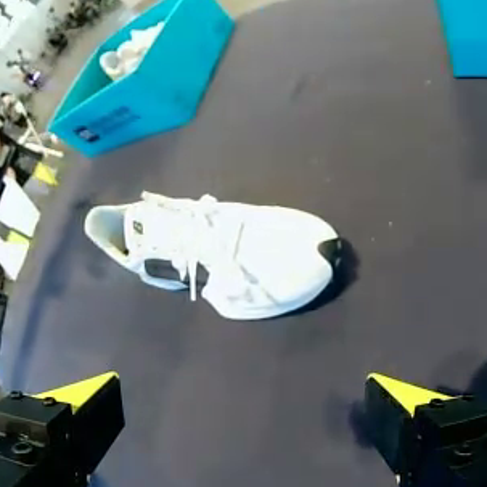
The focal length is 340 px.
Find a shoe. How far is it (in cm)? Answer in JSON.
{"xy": [259, 262], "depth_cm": 28.2}
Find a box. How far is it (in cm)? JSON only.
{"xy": [105, 114], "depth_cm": 55.4}
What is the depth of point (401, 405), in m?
0.09
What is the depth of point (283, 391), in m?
0.29
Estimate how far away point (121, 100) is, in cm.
50.6
